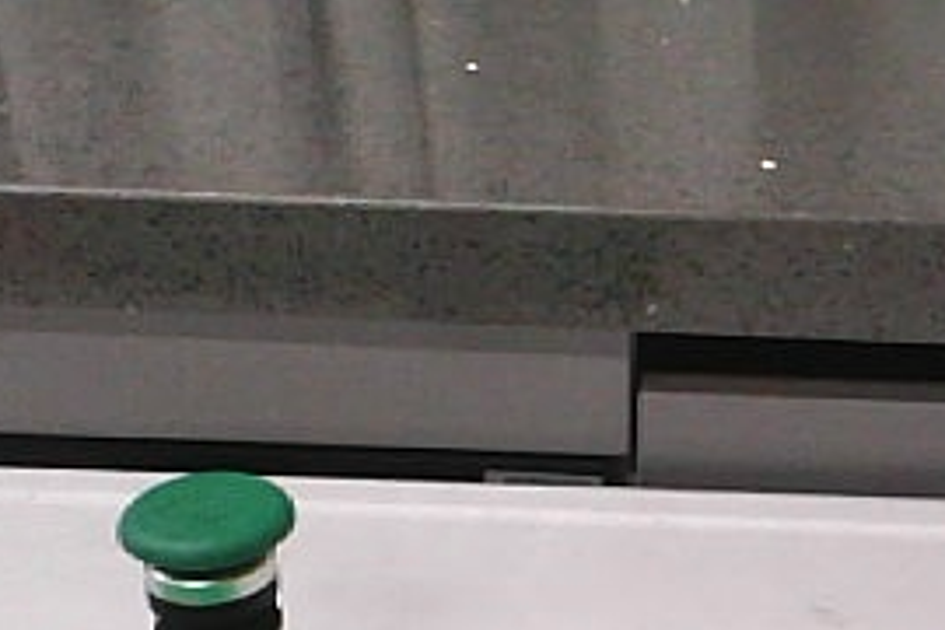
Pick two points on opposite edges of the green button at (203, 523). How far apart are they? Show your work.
Actual span ≈ 3.7 cm
Edge pixels: (120, 523), (292, 523)
Apparent span = 292 - 120 = 172 px
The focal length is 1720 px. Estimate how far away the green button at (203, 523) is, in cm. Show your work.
Distance from the camera = focal length * actual span / apparent span = 1720 * 3.7 / 172 = 37.0 cm
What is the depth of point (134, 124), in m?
0.582
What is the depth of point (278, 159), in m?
0.553
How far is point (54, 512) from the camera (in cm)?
54.0
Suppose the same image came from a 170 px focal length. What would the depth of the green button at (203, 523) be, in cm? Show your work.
Distance from the camera = focal length * actual span / apparent span = 170 * 3.7 / 172 = 3.7 cm
